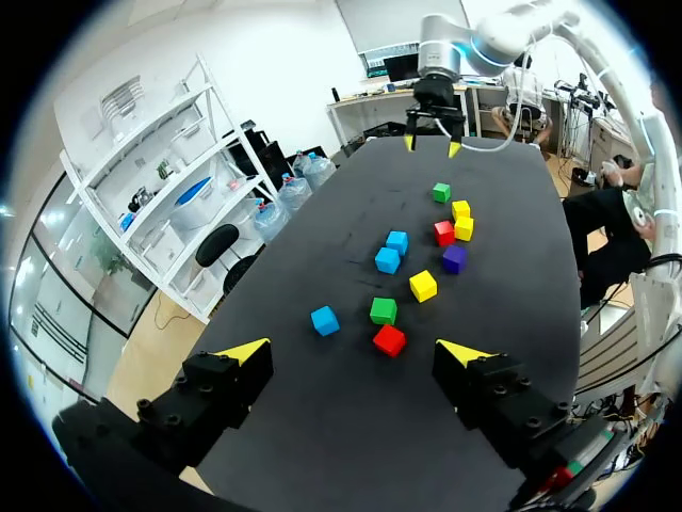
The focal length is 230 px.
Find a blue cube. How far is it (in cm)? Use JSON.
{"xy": [325, 322], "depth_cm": 31.9}
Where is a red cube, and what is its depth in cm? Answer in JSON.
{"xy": [389, 340], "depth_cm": 27.1}
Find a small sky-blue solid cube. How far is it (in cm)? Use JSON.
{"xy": [396, 240], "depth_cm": 38.1}
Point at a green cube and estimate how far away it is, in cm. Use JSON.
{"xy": [385, 308], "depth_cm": 30.6}
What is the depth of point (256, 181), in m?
1.560
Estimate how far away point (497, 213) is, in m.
0.386
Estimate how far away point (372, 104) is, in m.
2.774
